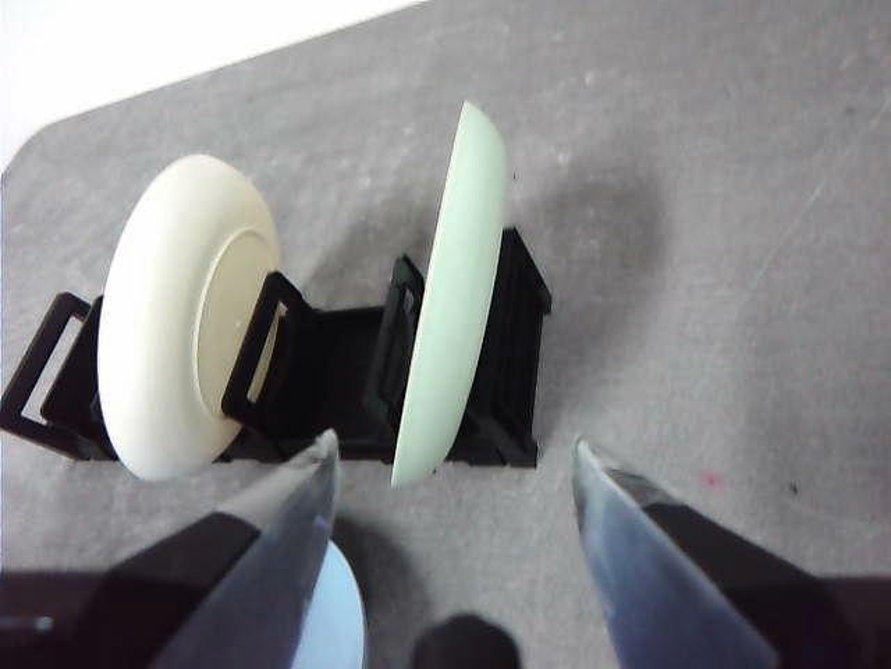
gripper approach offset of the cream-white plate located at (181, 312): 18 cm.
gripper approach offset of the sage-green plate located at (454, 293): 11 cm.
gripper approach offset of the rack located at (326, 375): 30 cm.
